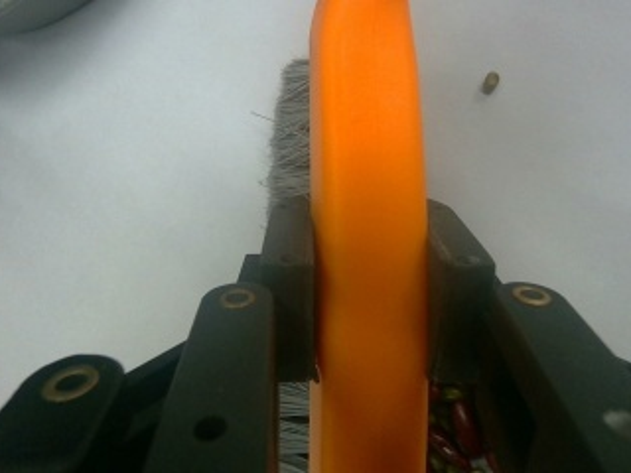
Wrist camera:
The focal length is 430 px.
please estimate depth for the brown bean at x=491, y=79 Approx. 13.0 centimeters
